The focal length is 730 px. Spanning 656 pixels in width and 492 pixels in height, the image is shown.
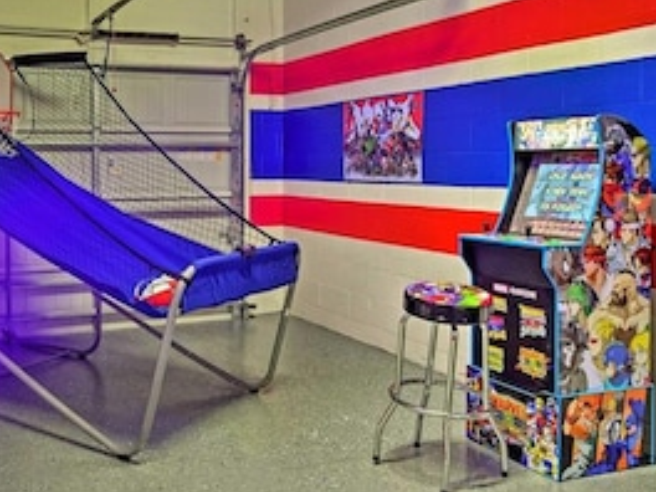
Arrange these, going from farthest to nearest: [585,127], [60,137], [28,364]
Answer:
1. [60,137]
2. [28,364]
3. [585,127]

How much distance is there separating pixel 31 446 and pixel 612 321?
2781 mm

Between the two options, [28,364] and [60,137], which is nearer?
[28,364]

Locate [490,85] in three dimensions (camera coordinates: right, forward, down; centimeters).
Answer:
(95, 471, -100)

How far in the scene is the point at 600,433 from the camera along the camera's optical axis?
368cm

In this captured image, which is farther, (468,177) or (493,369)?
(468,177)

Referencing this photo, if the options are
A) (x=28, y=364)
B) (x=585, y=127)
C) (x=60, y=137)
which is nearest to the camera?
(x=585, y=127)

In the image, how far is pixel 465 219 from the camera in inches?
195

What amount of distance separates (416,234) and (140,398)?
7.34ft

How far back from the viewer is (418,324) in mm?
5321

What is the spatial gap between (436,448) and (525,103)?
2026 mm

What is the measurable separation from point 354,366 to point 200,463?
77.3 inches

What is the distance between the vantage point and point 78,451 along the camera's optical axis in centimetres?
345

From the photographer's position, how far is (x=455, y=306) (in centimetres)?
328

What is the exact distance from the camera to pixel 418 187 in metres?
5.32

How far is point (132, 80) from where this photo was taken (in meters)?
6.05

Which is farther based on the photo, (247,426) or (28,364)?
(28,364)

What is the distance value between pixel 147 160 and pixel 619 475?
13.5ft

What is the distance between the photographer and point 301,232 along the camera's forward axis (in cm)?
663

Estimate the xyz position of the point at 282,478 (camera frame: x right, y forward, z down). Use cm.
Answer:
(-23, 336, 102)

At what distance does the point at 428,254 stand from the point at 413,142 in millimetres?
791

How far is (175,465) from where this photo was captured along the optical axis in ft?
11.2

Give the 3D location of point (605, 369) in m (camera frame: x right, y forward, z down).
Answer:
(1.18, 3.67, 0.53)
